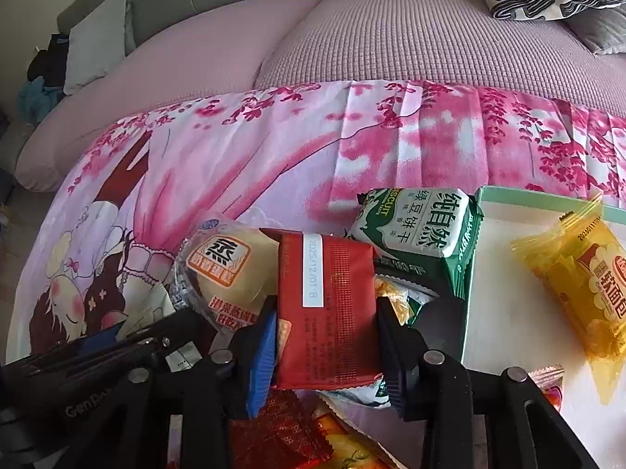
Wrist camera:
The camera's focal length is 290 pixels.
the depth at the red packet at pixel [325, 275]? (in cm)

Around 11.1 cm

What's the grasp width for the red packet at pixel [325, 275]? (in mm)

Around 37 mm

